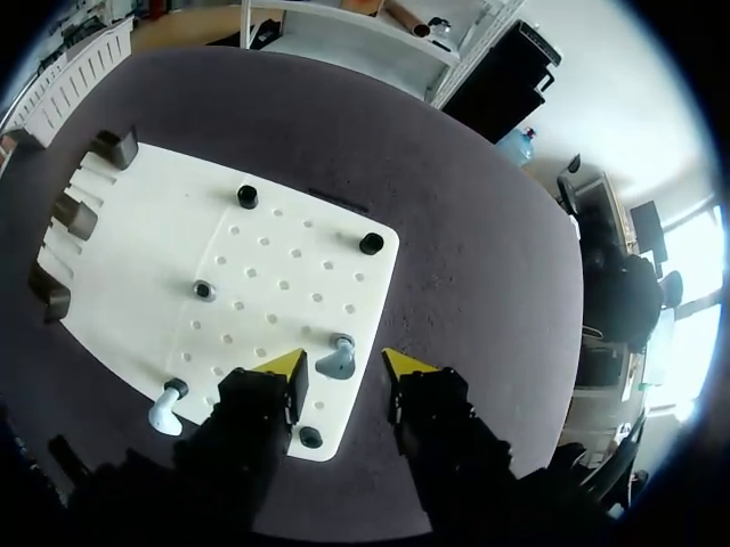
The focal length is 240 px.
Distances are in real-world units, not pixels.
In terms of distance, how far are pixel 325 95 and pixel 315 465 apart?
0.302 metres

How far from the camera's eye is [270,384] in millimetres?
75

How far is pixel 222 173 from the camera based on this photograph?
0.137m

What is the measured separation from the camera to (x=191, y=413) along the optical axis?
3.86 inches

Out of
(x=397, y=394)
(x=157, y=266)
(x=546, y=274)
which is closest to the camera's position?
(x=397, y=394)

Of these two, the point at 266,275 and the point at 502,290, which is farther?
the point at 502,290

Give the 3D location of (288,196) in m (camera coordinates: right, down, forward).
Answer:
(-0.040, -0.044, 0.146)

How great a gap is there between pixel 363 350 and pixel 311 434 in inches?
2.33

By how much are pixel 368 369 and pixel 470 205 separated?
0.553ft

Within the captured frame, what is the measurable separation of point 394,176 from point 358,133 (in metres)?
0.050

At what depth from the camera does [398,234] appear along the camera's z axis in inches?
6.69

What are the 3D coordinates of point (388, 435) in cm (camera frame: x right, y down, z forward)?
(2.5, 11.5, 13.2)

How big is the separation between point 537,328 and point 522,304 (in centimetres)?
4.1

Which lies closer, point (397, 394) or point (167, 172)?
point (397, 394)

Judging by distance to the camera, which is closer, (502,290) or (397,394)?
(397,394)

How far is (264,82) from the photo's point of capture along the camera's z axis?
0.175 m

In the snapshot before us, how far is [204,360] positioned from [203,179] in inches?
4.51

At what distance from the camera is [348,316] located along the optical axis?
0.457 ft

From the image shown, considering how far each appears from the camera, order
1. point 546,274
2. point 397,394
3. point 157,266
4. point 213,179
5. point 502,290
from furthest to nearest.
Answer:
point 546,274, point 502,290, point 213,179, point 157,266, point 397,394

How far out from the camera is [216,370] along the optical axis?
110 mm

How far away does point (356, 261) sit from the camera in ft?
0.488

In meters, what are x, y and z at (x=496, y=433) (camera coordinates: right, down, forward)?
(0.138, 0.159, 0.155)

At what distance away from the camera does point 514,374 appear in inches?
6.85
